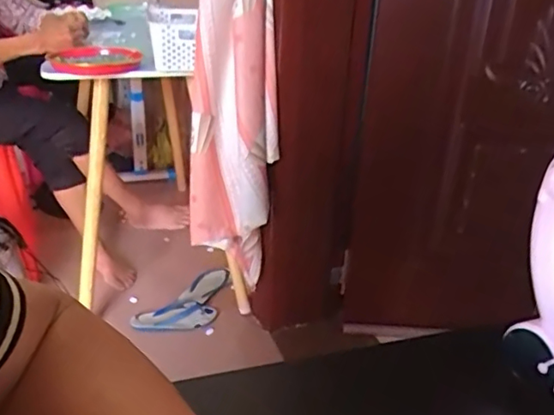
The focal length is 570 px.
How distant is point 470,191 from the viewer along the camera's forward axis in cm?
146.0

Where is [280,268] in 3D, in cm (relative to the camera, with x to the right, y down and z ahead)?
(1.0, 19.8, 182.7)

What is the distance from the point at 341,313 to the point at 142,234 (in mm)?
783

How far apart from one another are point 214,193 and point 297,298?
2.006 ft

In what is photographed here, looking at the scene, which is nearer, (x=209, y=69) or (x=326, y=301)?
(x=209, y=69)

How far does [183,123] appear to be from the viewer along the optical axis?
2320mm

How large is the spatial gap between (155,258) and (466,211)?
1.065 meters

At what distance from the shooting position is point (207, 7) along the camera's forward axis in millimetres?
1192

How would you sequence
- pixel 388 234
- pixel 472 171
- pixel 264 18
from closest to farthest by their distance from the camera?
pixel 264 18, pixel 472 171, pixel 388 234

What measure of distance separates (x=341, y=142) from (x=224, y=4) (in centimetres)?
53.8

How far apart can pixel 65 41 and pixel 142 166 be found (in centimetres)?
102.0

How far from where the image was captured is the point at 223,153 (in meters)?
1.318

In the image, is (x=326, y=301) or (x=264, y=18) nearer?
(x=264, y=18)

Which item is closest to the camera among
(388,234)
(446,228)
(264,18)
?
(264,18)

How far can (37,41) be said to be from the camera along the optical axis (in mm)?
1482

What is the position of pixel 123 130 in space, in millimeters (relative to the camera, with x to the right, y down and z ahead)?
(-674, -336, 2483)

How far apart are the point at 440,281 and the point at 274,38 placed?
885 mm

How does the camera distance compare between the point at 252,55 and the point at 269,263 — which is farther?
the point at 269,263

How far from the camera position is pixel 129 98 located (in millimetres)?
2360

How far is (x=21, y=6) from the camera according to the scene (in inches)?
65.25

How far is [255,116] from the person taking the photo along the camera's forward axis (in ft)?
4.171

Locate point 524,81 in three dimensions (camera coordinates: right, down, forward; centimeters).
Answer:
(57.6, -29.4, 132.0)

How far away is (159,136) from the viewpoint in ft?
8.375
